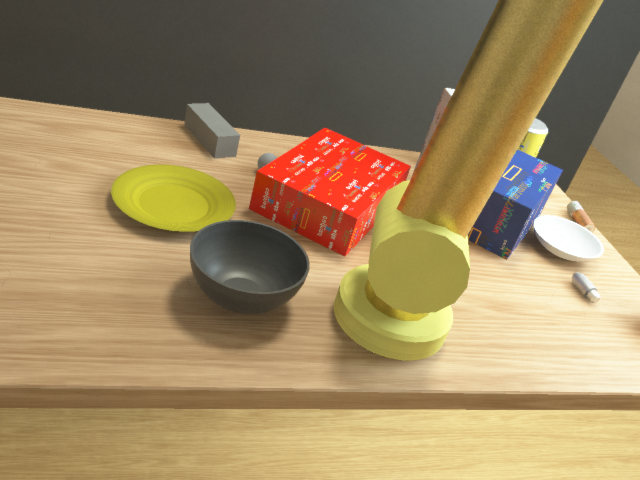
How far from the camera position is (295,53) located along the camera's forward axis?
3.991ft

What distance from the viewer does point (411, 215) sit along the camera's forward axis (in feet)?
2.146

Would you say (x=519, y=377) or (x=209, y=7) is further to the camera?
(x=209, y=7)

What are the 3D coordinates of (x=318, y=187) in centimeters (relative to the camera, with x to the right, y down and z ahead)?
(-0.2, -6.8, 85.3)

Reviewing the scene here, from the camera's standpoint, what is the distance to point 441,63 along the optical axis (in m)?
1.287

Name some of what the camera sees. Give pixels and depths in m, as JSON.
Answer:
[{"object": "bowl", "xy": [247, 265], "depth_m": 0.764}, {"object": "plate", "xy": [173, 197], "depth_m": 0.855}]

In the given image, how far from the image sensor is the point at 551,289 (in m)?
0.903

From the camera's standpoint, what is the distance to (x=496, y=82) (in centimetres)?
56.5

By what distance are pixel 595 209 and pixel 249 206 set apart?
112.58 inches

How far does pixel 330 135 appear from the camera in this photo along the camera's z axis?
992mm

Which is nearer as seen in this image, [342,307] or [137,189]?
[342,307]

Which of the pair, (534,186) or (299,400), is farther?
(534,186)

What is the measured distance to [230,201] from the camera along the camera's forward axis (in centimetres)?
86.1

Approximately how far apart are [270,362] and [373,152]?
425 mm

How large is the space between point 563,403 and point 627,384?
91 mm

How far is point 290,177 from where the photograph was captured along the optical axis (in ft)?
2.811

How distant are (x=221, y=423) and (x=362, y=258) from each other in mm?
998

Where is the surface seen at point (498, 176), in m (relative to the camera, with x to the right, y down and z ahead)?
(0.168, -0.060, 0.625)
